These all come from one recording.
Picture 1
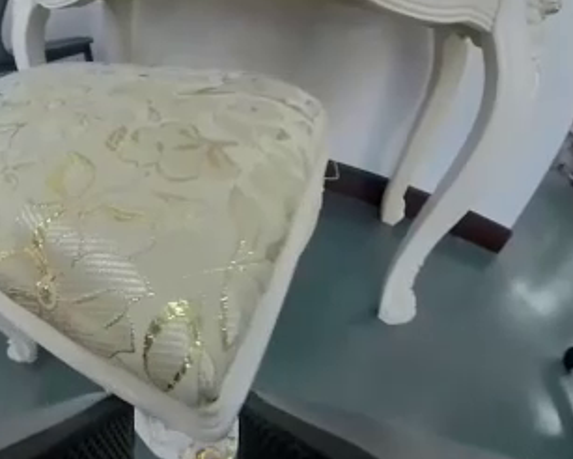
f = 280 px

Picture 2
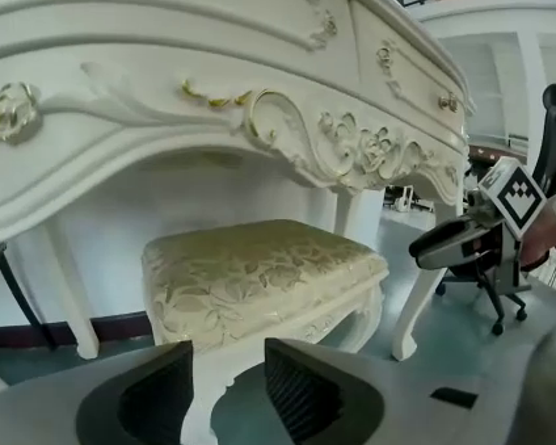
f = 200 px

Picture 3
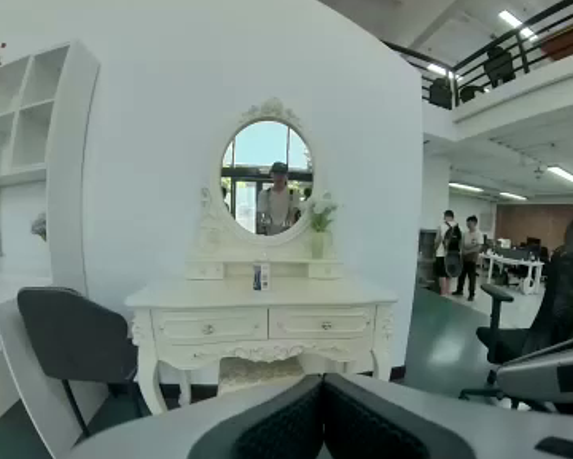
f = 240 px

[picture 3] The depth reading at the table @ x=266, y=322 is 807 mm.
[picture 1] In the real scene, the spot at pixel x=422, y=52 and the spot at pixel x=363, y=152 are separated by 327 mm, point to point.
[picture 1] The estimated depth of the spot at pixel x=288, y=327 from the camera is 578 mm.
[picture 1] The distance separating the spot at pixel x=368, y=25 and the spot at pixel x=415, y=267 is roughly 619 mm.
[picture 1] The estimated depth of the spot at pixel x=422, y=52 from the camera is 713 mm.
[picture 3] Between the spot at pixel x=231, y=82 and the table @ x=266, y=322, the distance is 1174 mm.
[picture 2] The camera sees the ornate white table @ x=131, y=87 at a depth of 69 mm.
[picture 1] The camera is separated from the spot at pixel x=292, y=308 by 614 mm.
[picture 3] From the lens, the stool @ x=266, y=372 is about 929 mm away.
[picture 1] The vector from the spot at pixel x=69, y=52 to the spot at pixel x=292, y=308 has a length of 1013 mm.
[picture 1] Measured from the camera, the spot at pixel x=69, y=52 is 660 mm away.
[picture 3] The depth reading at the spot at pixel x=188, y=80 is 1151 mm.
